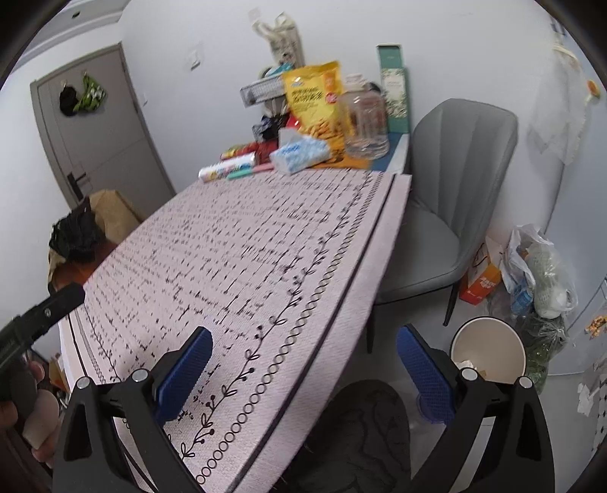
Of the surface at (337,229) and the round cream waste bin at (489,350), the one farther from the camera is the round cream waste bin at (489,350).
From the look of it, the surface at (371,213) is 365 mm from the camera.
The depth of the surface at (210,284) is 320 mm.
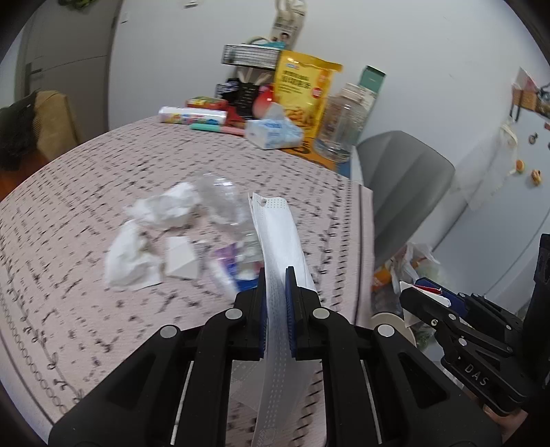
Of the snack bag at (304,93) and the crumpled tissues at (127,255), the one farther from the camera is the snack bag.
From the look of it, the surface at (266,63) is 681 mm from the camera.
The depth of the tissue box at (273,132) is 477 mm.
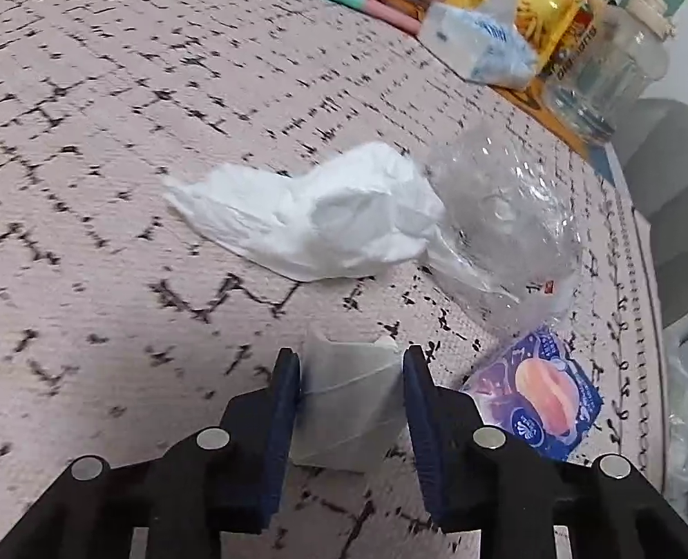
Of the surface at (644,11) and the surface at (337,226), the one farther from the camera is the surface at (644,11).
From the look of it, the surface at (561,351) is 181 mm from the camera.
The depth of the small folded white paper at (345,405) is 120 mm.
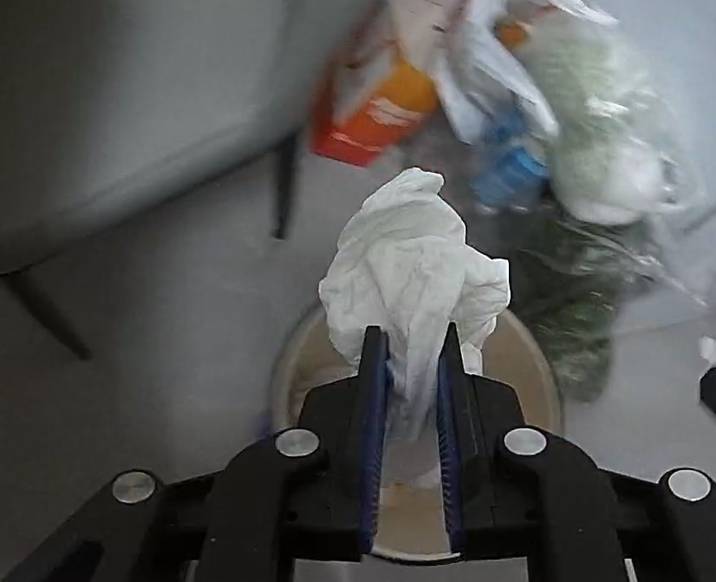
Of the surface at (610,216) and the crumpled white tissue at (414,259), the one farther from the camera is the surface at (610,216).
From the look of it, the surface at (67,205) is 373 mm from the camera.
The depth of the round beige trash bin at (536,359) is 454 mm.
